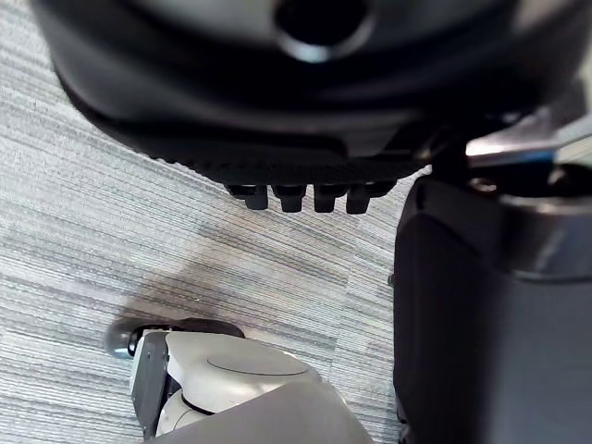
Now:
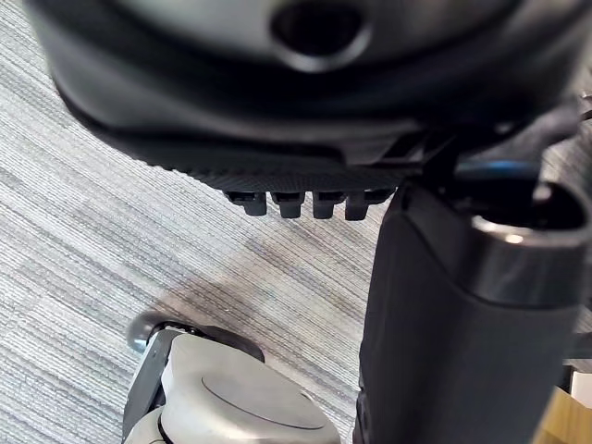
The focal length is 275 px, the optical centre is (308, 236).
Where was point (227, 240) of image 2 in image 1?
[178, 232]
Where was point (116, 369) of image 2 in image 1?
[104, 380]
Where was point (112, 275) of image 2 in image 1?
[68, 295]
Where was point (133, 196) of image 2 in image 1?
[62, 208]
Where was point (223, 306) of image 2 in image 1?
[192, 297]
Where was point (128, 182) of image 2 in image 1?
[50, 194]
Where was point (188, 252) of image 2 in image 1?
[141, 253]
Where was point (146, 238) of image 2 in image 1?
[91, 249]
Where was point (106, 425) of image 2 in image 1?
[112, 430]
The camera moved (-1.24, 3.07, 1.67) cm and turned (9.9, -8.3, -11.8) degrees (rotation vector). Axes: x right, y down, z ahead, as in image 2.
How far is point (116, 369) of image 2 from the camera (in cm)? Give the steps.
Match in image 1: (104, 380)
Lens distortion: small
With the camera's turn undone = (104, 380) rotated by (-9.9, 8.3, 11.8) degrees = (116, 385)
Parallax in y = 385 - 369 = 16 px
Pixels from centre = 385 - 236 = 149 px
Depth = (focal length × move down - pixels from centre × move ahead) / parallax = (275 × 3.07 - 149 × 1.67) / 16 = (844.25 - 248.83) / 16 = 595.42 / 16 = 37.2 cm
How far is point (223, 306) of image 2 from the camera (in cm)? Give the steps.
Match in image 1: (192, 297)
Lens distortion: small
With the camera's turn undone = (192, 297) rotated by (-9.9, 8.3, 11.8) degrees = (218, 323)
Parallax in y = 323 - 306 = 17 px
Pixels from centre = 323 - 236 = 87 px
Depth = (focal length × move down - pixels from centre × move ahead) / parallax = (275 × 3.07 - 87 × 1.67) / 17 = (844.25 - 145.29) / 17 = 698.96 / 17 = 41.1 cm
